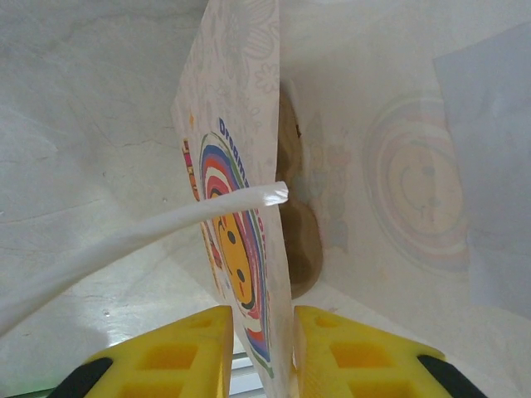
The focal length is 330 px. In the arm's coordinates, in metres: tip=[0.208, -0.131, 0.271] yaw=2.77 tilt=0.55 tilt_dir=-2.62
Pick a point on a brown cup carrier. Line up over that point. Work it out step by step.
Brown cup carrier: at (297, 240)
Going straight down, the gripper lands at: (263, 323)
Error right in the picture ≈ 0.126 m
Error up in the picture ≈ -0.017 m, ignoring height (the point only appears above the landing spot because of the viewpoint)
Picture right, in the arm's axes = (cos(yaw), sin(yaw)) = (cos(2.77), sin(2.77)) = (-0.932, 0.363)
Picture up, in the arm's axes = (-sin(yaw), cos(yaw)) = (-0.363, -0.932)
Move = error right × picture right + error up × picture up = 0.126 × (-0.932, 0.363) + (-0.017) × (-0.363, -0.932) = (-0.111, 0.062) m
New position = tip + move = (0.208, -0.131) + (-0.111, 0.062) = (0.097, -0.069) m
Distance to move = √((-0.111)² + 0.062²) = 0.127 m
Lined up already (within 0.02 m)? 0.127 ≥ 0.02, so no
